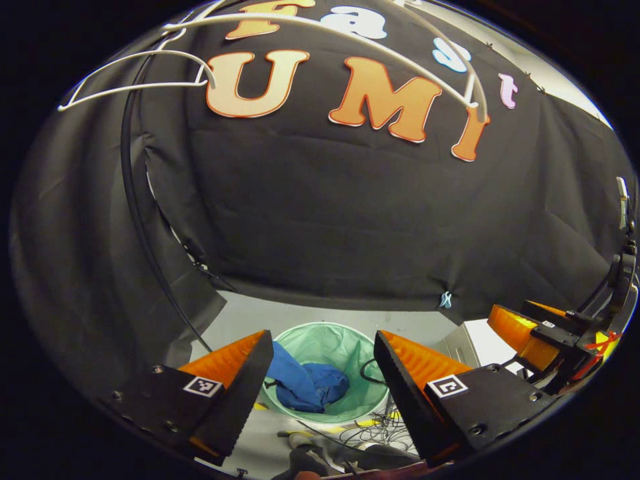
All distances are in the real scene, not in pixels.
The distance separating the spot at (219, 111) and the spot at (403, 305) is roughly 150cm.
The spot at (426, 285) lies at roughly 120cm from the camera.
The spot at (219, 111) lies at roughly 51cm from the camera.
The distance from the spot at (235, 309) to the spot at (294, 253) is 53cm.
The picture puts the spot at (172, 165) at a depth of 63cm.
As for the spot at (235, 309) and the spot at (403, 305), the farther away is the spot at (403, 305).
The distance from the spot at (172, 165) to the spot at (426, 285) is 151cm.
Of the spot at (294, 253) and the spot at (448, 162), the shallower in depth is the spot at (448, 162).
